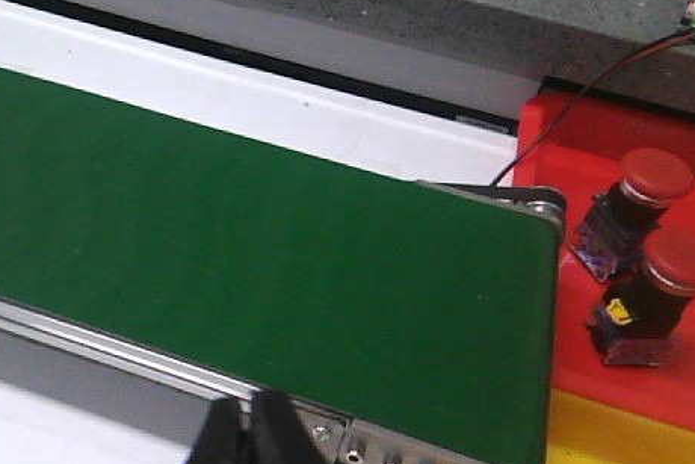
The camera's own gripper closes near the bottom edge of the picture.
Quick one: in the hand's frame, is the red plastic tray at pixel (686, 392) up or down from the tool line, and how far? 5.6 inches down
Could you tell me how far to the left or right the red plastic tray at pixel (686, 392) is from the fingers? 9.2 inches to the right
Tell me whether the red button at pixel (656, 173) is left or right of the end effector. right
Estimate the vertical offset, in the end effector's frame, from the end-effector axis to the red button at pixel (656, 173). 1.3 inches down
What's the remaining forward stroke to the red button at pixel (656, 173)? 11.8 inches
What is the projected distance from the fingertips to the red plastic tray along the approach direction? 10.1 inches
